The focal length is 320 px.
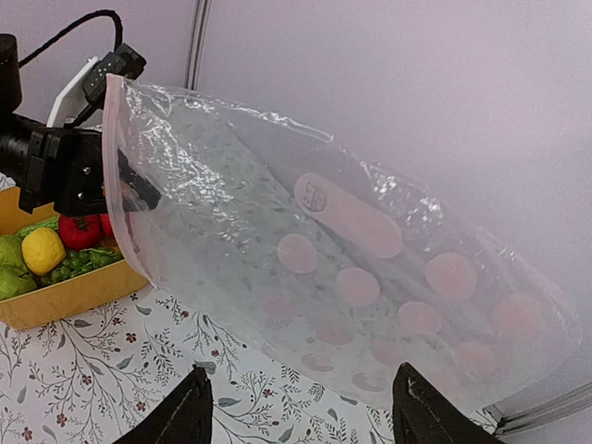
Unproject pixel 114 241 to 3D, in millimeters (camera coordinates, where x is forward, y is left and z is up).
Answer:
(485, 318, -38)

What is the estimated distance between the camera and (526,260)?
385 millimetres

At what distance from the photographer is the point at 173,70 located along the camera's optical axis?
31.24 inches

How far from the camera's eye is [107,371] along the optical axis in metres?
0.355

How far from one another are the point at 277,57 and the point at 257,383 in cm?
60.7

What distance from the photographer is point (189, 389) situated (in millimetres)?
76

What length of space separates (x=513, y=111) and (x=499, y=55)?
0.077m

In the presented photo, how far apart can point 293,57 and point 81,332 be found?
616 mm

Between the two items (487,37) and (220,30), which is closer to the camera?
(487,37)

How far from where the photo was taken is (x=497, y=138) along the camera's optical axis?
367 millimetres

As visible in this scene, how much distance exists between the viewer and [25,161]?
168 millimetres

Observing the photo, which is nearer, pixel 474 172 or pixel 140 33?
pixel 474 172

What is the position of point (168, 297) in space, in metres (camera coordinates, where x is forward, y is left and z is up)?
(0.464, 0.204, -0.123)

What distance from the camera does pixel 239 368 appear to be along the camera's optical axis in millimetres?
424

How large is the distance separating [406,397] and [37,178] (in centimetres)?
25.9

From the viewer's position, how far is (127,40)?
24.58 inches

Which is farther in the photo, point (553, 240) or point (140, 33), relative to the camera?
point (140, 33)

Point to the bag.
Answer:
[324,268]
